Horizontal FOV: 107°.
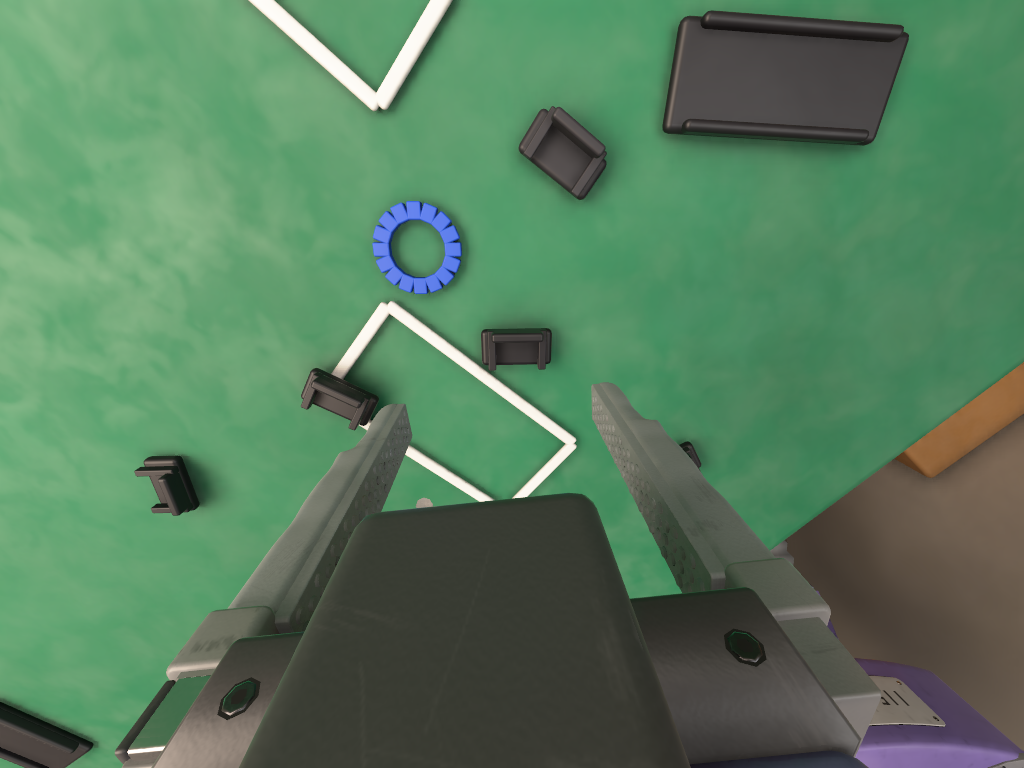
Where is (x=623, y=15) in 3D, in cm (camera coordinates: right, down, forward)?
(5.6, -18.6, 19.1)

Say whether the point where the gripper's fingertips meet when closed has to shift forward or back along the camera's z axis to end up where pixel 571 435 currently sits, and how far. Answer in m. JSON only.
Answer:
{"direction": "forward", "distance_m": 0.107}

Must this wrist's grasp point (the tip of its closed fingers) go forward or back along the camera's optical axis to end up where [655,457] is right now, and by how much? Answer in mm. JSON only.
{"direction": "back", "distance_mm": 60}

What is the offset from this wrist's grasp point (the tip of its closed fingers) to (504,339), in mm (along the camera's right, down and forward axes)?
(1, -39, 61)

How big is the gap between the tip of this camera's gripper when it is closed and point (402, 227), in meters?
0.132

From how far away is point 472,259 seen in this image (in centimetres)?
23.1

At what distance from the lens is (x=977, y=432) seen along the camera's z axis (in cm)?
82.6

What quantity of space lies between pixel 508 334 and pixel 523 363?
28mm

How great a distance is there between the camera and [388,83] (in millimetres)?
194

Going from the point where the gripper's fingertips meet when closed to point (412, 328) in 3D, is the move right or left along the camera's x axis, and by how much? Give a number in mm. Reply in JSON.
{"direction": "left", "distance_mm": 58}

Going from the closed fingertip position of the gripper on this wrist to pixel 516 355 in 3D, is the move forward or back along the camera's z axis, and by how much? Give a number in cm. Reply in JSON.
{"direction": "forward", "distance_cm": 7.9}

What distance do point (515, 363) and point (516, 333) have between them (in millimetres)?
26

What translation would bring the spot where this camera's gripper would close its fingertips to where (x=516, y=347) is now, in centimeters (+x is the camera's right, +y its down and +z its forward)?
(0.8, -3.5, 7.7)

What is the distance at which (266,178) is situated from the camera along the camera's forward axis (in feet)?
0.695

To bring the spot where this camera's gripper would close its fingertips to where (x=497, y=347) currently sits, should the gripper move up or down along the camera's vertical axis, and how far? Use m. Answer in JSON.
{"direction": "up", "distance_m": 0.035}

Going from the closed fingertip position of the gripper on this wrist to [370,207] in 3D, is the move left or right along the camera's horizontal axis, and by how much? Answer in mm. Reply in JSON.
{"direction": "left", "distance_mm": 77}

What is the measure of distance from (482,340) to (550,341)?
0.044 meters

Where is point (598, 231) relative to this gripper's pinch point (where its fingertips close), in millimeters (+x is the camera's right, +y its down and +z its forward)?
(57, -104, 60)

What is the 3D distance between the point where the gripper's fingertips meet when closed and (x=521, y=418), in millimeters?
106

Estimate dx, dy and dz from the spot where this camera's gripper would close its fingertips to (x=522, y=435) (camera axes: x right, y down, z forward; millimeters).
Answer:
(13, 26, 110)
